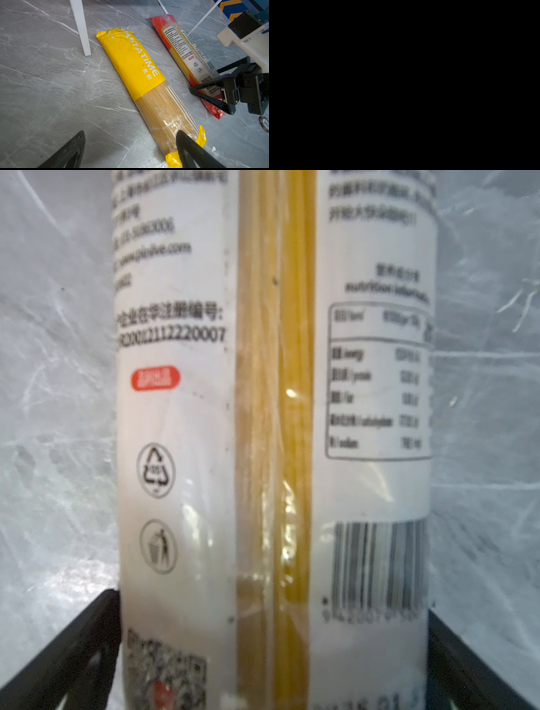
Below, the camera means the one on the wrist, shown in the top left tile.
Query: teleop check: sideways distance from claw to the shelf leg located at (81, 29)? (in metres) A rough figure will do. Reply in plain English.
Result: The left/right gap between the gripper fingers and the shelf leg located at (81, 29) measures 0.07 m to the left.
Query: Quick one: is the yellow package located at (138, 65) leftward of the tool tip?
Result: no
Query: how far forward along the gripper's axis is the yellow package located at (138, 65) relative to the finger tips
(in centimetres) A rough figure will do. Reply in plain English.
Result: Measured along the approach axis, the fingertips are short of the yellow package located at (138, 65) by 11 cm.
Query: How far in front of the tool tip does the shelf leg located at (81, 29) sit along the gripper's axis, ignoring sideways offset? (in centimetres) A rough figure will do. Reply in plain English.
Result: The axial distance from the jaws to the shelf leg located at (81, 29) is 9 cm.
